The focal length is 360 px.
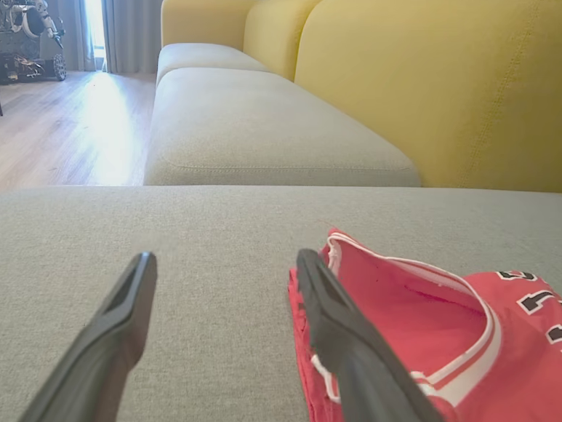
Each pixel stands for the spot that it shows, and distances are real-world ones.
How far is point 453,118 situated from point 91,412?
835mm

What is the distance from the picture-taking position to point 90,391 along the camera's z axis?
0.057 m

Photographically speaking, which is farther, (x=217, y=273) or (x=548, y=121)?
(x=548, y=121)

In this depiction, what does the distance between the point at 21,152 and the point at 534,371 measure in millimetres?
1779

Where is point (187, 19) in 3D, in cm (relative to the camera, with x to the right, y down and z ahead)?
(-69.7, -142.8, 262.5)

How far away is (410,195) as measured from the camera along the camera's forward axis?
20.78 inches

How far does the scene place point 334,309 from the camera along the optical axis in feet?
0.272

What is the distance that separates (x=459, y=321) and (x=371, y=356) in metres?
0.218

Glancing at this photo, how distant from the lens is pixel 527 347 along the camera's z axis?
244mm

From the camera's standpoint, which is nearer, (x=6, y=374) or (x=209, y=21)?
(x=6, y=374)

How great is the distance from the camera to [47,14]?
2695 mm

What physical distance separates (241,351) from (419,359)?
113 millimetres

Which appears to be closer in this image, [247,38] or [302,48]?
[302,48]

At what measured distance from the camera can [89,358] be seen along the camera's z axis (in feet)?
0.206

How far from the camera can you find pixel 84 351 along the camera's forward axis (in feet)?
0.210

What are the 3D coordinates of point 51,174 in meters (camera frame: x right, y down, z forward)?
(-0.886, -0.147, 1.267)

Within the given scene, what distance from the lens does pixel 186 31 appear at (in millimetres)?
2663
